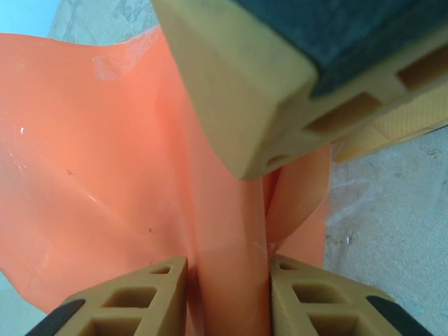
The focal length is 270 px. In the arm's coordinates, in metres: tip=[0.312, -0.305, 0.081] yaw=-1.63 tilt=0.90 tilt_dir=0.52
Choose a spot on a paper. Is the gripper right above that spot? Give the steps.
Paper: at (106, 176)
Where the gripper would land: (223, 265)
Gap right in the image ≈ -0.051 m
Gap up in the image ≈ 0.035 m
Image right, in the arm's axes = (cos(yaw), sin(yaw)) = (cos(-1.63), sin(-1.63)) = (-0.059, -0.998)
Image up, in the arm's axes = (-sin(yaw), cos(yaw)) = (0.998, -0.059)
Move = gap right × image right + gap up × image up = -0.051 × (-0.059, -0.998) + 0.035 × (0.998, -0.059) = (0.038, 0.049) m
New position = tip + move = (0.312, -0.305) + (0.038, 0.049) = (0.350, -0.256) m
Length of the move = √(0.038² + 0.049²) = 0.062 m
Lined up (within 0.02 m)? 0.062 ≥ 0.02, so no
